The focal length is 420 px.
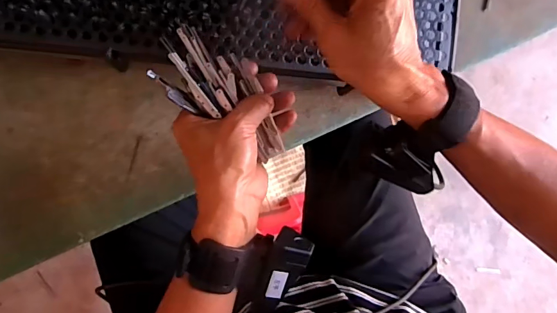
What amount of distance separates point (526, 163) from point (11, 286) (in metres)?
1.074

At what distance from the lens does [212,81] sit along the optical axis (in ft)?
1.054

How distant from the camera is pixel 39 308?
3.174 feet

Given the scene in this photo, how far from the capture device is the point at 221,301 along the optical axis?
316mm

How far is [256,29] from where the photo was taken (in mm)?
366

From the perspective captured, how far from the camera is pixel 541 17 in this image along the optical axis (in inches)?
18.98

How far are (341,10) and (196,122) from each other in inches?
5.17

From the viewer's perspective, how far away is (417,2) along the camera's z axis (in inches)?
15.15

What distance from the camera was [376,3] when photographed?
25.7 cm

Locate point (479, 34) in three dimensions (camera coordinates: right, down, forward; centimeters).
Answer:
(22.3, -13.5, 46.9)

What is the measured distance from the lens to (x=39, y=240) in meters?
0.399

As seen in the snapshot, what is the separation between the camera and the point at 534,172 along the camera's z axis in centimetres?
29.5

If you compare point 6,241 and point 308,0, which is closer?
point 308,0

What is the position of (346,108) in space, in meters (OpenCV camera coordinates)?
(0.072, -0.051, 0.448)

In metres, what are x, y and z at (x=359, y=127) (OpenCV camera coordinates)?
(0.099, -0.035, 0.518)

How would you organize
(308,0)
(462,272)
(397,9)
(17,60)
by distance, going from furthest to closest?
1. (462,272)
2. (17,60)
3. (308,0)
4. (397,9)

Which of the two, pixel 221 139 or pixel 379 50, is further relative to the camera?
pixel 221 139

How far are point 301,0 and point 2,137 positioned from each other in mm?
309

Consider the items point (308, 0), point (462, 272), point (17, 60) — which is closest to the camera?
point (308, 0)

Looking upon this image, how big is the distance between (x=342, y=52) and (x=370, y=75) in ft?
0.078

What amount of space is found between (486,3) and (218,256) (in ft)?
1.316

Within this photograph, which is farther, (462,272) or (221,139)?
(462,272)

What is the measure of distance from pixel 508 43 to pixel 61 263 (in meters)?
0.954
